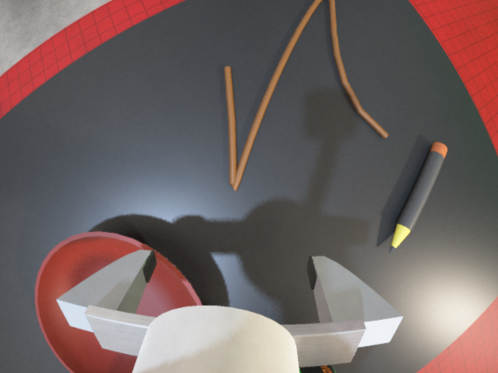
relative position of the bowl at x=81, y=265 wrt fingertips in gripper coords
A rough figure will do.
5 inches to the left; 2 inches down; 1 inch forward

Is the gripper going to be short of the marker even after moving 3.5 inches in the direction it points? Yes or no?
No

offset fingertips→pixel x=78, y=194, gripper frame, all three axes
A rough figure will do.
5 inches to the left; 0 inches up; 2 inches forward

